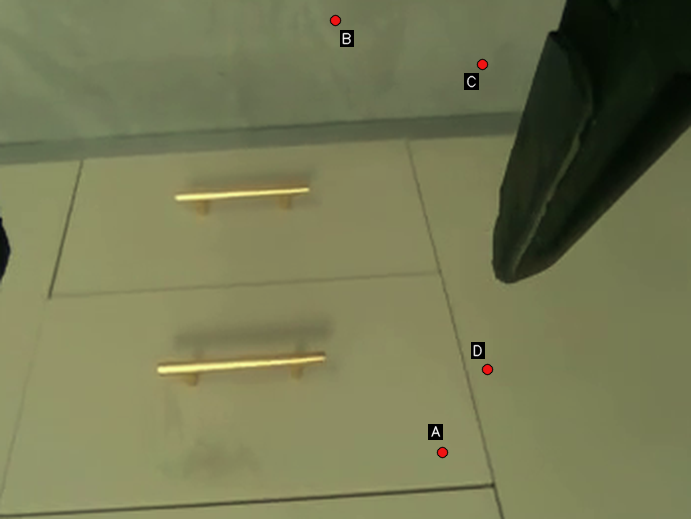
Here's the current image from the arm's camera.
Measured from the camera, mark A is five hundred fifty-five millimetres away.
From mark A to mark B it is four hundred seventy-four millimetres.
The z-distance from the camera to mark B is seven hundred twenty-eight millimetres.
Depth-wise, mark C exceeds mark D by one hundred seventy-nine millimetres.
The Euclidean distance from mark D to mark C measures three hundred eighty-three millimetres.
